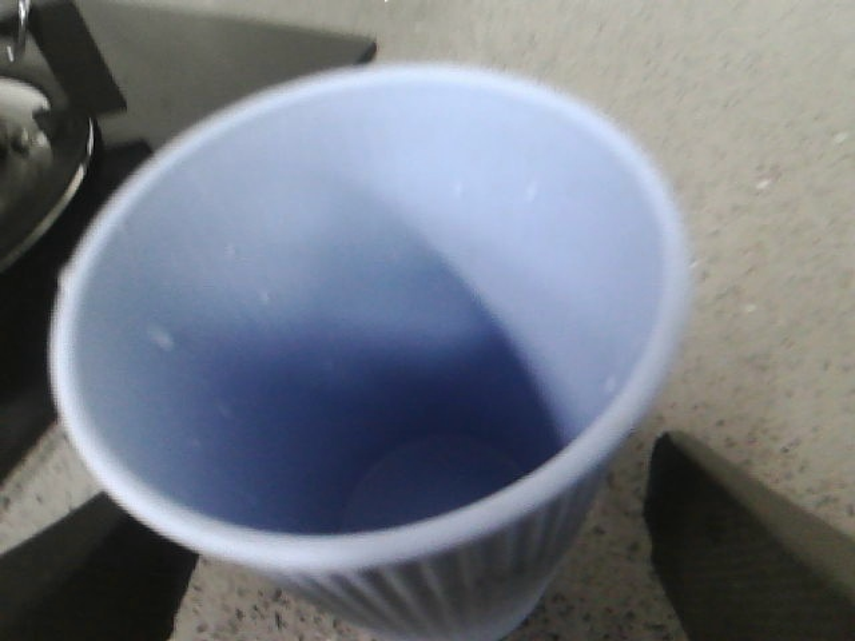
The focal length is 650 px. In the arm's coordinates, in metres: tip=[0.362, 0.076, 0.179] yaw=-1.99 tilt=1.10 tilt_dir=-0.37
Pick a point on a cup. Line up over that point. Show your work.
Cup: pixel (374, 306)
Spot straight below the gripper: (466, 594)
Offset right in the image: about -0.011 m
Offset up in the image: about 0.038 m
Image right, in the arm's axes = (cos(yaw), sin(yaw)) = (cos(-1.99), sin(-1.99)) = (-0.407, -0.913)
Image up, in the arm's axes = (-sin(yaw), cos(yaw)) = (0.913, -0.407)
Move = offset right * image right + offset up * image up = -0.011 * (-0.407, -0.913) + 0.038 * (0.913, -0.407) = (0.039, -0.005) m
Target = tip + move = (0.362, 0.076) + (0.039, -0.005) = (0.401, 0.071) m
Distance to move = sqrt(0.039^2 + (-0.005)^2) = 0.039 m
Lined up before the move (within 0.02 m)? 0.039 >= 0.02, so no
